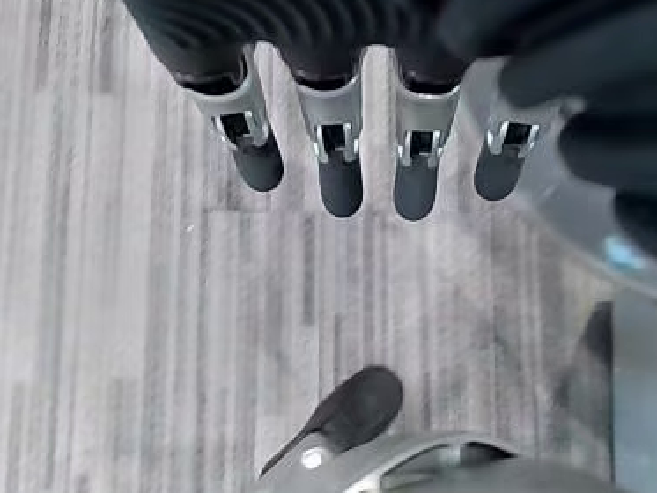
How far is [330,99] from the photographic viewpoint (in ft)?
0.437

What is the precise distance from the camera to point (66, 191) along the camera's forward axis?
60.3 cm

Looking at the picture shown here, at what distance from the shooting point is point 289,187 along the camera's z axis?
0.596 m

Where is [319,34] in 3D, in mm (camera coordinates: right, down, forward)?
(-1, -33, 91)

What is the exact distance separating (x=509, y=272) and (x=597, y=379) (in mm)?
147

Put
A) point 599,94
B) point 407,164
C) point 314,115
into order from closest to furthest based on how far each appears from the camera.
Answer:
point 599,94 < point 314,115 < point 407,164

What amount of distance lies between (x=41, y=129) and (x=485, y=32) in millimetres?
634

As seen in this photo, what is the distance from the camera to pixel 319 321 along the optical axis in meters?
0.570

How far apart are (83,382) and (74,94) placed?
0.299 metres

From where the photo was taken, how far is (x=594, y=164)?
78 mm

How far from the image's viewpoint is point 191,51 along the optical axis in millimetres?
105

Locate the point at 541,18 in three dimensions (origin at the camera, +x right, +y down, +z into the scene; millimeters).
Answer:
(24, -26, 62)

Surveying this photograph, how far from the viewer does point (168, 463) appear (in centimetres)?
54.9

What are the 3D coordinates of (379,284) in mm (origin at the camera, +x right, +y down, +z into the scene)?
(54, 40, 573)

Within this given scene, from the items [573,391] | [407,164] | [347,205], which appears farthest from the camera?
[573,391]

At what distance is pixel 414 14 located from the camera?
7.9 centimetres

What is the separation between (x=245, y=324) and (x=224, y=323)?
2.1cm

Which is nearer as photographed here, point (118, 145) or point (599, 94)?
point (599, 94)

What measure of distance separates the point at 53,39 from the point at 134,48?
83mm

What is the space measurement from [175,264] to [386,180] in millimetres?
237

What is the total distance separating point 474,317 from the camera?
565 mm

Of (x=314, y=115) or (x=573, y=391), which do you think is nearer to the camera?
(x=314, y=115)

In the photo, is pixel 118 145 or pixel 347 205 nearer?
pixel 347 205
